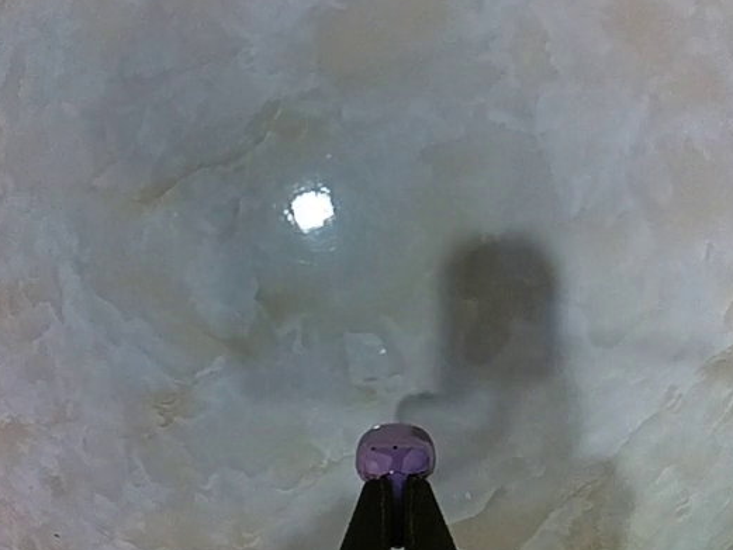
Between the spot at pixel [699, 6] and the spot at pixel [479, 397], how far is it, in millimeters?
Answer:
about 176 mm
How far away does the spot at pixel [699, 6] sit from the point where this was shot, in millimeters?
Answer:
about 137 mm
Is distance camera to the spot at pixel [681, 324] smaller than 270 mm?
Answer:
yes
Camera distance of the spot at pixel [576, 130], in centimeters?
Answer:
about 14.3 cm
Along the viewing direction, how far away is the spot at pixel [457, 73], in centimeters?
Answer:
about 14.5 cm
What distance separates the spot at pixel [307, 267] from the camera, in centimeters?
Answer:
about 15.0 cm
